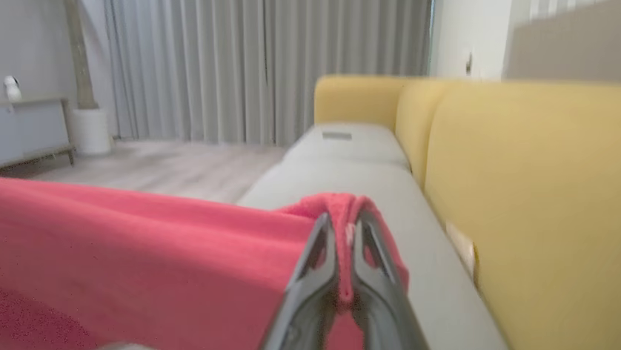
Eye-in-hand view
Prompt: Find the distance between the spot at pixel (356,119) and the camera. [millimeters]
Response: 2698 mm.

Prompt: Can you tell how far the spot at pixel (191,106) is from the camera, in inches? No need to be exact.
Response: 148 in.

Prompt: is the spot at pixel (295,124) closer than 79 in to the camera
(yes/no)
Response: No.

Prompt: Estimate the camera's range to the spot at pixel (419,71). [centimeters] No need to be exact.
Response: 341 cm.

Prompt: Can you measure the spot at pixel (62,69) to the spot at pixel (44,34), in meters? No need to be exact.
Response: 0.28 m.

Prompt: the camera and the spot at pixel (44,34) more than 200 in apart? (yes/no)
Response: No.

